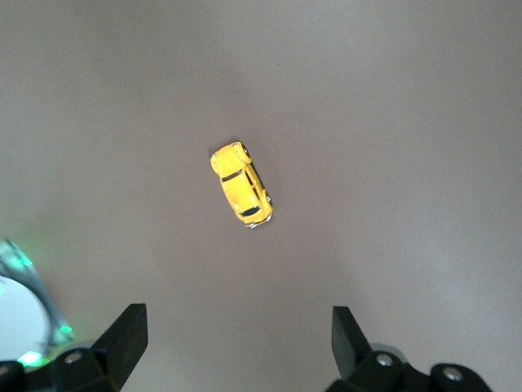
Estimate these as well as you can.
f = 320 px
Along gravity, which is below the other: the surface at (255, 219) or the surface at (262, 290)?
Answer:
surface at (262, 290)
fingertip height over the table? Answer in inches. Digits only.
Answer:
10.2
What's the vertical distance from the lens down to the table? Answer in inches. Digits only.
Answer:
15.7
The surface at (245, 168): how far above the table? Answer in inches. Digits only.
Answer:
0.9
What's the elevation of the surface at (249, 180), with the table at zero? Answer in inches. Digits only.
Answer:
1.0
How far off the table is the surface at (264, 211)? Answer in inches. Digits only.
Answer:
0.8
